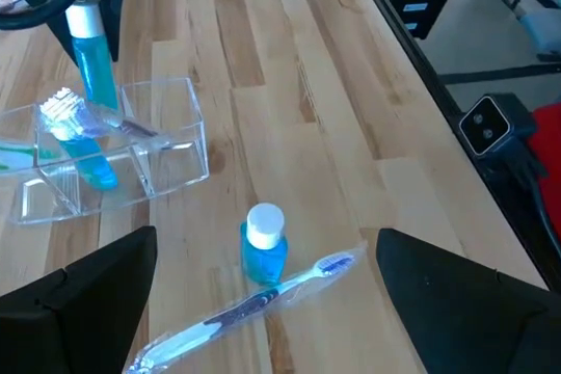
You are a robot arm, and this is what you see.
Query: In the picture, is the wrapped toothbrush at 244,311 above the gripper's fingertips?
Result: No.
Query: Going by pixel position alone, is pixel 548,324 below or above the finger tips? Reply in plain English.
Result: Pixel 548,324 appears below the finger tips in the camera image.
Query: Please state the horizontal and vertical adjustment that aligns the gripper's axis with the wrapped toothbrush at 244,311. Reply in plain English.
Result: Translate 0.4 cm left and 12.4 cm down.
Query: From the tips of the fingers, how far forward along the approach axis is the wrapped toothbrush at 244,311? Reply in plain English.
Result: Roughly 11.8 cm.
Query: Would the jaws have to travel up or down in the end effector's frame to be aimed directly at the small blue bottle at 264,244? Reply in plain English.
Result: Move the gripper down.
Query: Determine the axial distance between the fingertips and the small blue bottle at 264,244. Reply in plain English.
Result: 9.2 cm forward.
